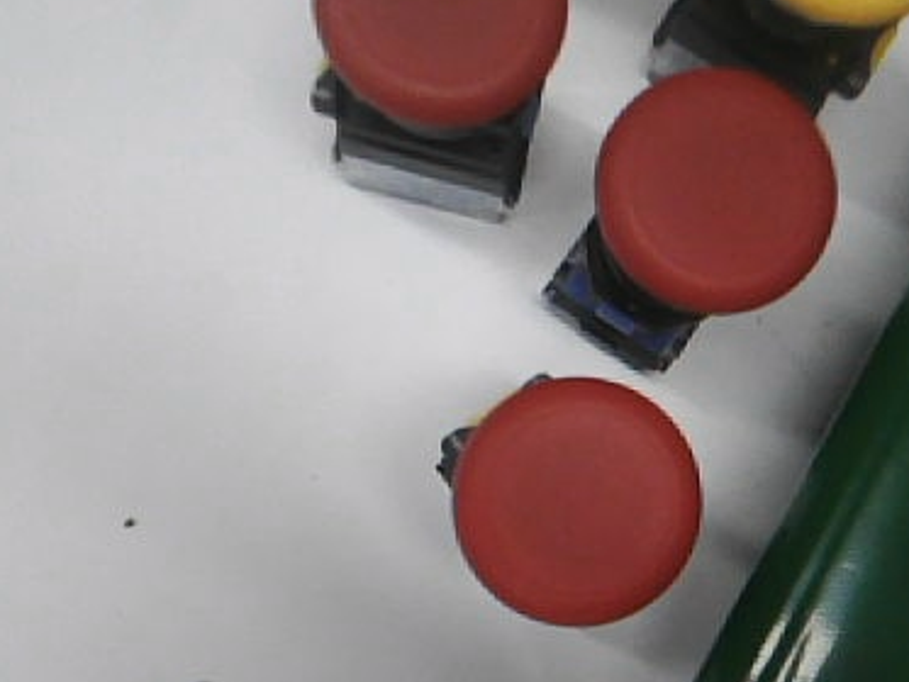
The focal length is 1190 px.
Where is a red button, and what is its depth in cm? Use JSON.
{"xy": [576, 483], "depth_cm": 18.6}
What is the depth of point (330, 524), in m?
0.253
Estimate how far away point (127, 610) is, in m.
0.247
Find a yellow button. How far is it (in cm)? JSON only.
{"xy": [856, 3], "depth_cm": 19.1}
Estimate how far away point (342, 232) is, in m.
0.253
